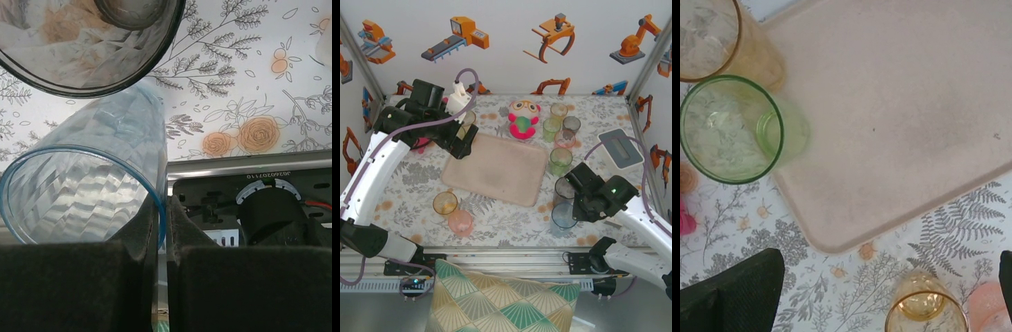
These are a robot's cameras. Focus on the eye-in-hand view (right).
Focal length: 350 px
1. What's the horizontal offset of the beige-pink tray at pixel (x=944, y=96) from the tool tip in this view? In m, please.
Right: 0.060 m
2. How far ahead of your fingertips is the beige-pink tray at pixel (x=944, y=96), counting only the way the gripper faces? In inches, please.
10.9 in
